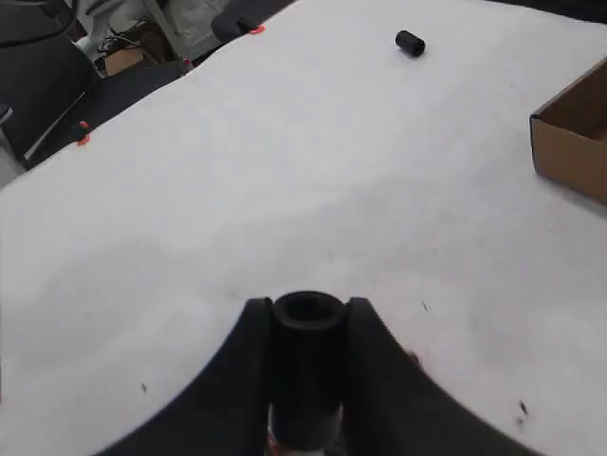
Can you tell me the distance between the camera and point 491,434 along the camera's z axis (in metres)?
0.066

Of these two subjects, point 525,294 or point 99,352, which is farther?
point 99,352

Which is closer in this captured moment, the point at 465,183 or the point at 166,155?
the point at 465,183

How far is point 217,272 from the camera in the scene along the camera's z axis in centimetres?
37.0

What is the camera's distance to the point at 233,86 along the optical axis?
22.24 inches

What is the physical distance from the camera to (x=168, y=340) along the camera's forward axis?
1.121 feet

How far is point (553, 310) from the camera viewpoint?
0.257 meters

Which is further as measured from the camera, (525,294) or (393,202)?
(393,202)

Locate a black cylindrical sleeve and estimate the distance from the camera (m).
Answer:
(305,356), 0.099 m

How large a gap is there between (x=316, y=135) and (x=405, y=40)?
13.7 cm

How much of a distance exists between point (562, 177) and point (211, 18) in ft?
6.422

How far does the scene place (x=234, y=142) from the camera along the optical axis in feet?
1.584

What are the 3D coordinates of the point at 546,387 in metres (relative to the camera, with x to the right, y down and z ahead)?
(0.118, 0.090, 0.233)

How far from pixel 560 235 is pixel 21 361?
0.416 metres

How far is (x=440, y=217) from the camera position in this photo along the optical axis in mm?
326

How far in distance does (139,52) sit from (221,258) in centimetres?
175.1

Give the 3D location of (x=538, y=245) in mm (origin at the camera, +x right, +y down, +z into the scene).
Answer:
(140, 24, 285)

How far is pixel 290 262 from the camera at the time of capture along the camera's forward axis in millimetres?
348
